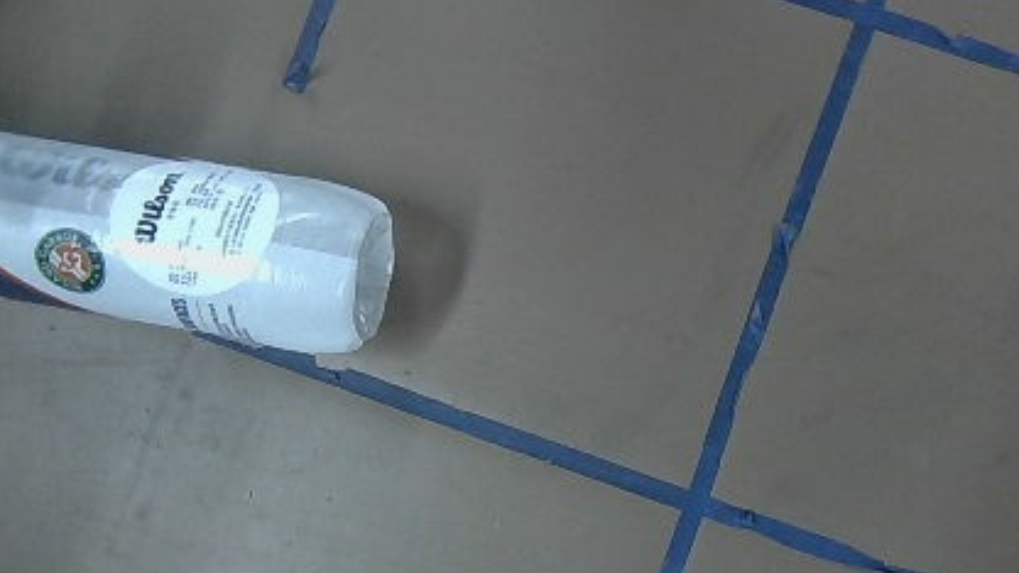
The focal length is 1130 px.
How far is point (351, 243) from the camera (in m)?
0.467
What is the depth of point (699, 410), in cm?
52.3
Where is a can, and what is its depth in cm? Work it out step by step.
Pixel: (135, 258)
Opposite edges: (91, 312), (116, 150)
Apparent size = √((116 − 91)² + (312 − 150)²) = 164 px
True size ≈ 6.9 cm
Distance from the camera = focal length × true size ÷ apparent size = 1130 × 6.9 ÷ 164 = 47.5 cm
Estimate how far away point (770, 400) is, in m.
0.521
